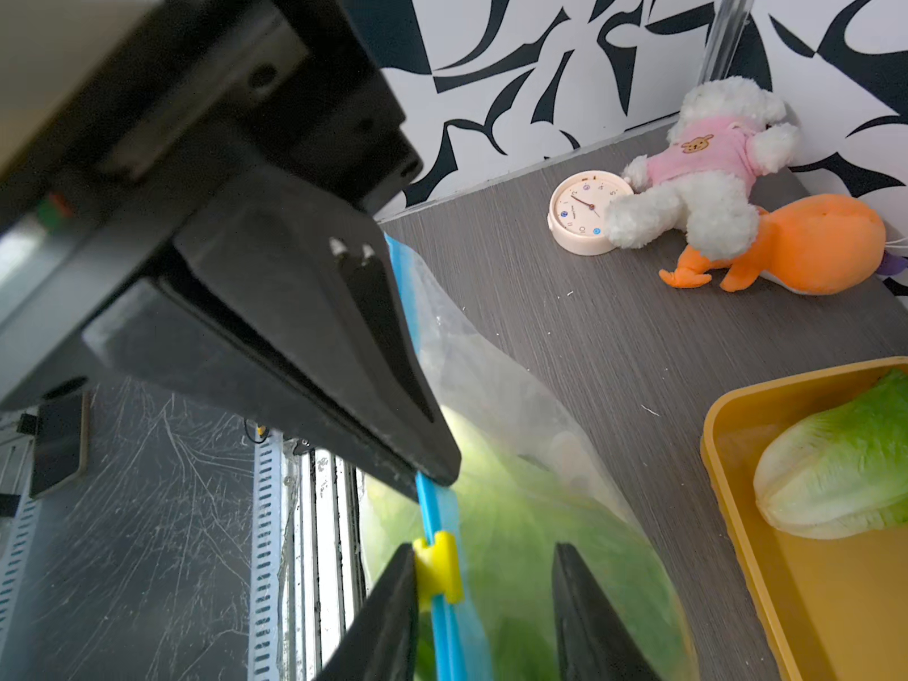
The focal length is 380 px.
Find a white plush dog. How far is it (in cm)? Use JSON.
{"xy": [710, 177], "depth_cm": 47.2}
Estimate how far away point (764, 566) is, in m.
0.38
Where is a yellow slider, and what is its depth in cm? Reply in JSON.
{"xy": [438, 569], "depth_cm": 8.8}
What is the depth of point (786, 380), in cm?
38.0
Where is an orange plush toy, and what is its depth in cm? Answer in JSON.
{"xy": [797, 247], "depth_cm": 42.9}
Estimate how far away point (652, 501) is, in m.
0.42
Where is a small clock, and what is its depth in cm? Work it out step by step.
Position in the image: (584, 213)
Edge pixels: (572, 253), (599, 170)
Size in pixels = √((599 − 572)² + (253 − 170)²) = 87 px
Physical size ≈ 13.3 cm
Depth = focal length × physical size ÷ size in pixels = 380 × 13.3 ÷ 87 = 58.1 cm
